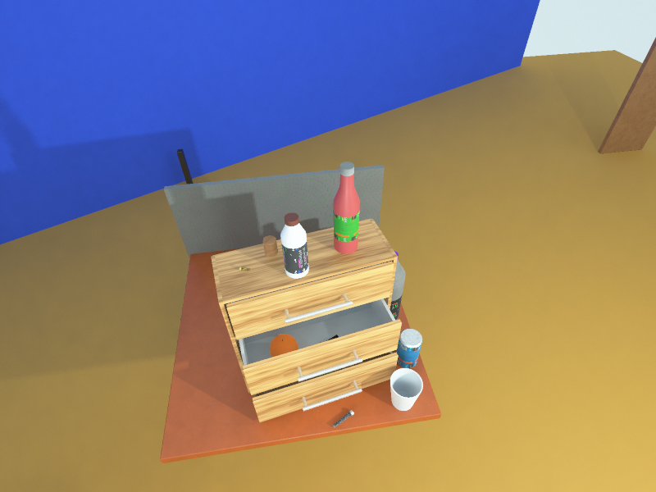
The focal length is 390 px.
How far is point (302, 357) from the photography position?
3.124 ft

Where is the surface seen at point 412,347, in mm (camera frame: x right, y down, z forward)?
(238, 287, 1115)

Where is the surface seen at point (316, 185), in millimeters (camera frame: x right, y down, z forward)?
(-44, -221, 1445)

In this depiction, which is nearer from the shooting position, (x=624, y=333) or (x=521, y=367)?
(x=521, y=367)

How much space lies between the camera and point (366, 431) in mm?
1777

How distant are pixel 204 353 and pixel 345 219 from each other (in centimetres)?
69.0

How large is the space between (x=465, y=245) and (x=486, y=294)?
425 mm

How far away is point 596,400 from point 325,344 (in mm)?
1640

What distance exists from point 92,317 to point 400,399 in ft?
6.478

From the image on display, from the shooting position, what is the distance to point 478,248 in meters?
2.618

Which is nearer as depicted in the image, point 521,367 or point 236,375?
point 236,375

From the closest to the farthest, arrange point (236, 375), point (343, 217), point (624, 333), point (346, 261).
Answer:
point (343, 217)
point (346, 261)
point (236, 375)
point (624, 333)

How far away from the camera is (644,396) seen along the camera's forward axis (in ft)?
6.135

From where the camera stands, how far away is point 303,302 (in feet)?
3.077

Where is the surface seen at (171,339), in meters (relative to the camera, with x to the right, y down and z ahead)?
(-0.854, 0.509, 2.153)

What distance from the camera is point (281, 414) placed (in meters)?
1.086

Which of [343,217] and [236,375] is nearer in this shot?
[343,217]

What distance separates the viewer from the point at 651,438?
1733mm

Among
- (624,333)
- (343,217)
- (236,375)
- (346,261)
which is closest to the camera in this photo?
(343,217)

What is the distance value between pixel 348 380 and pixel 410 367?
0.739ft

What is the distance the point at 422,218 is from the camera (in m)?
2.858

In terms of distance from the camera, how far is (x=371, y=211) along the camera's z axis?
5.148ft

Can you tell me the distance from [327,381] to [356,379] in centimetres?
9.1
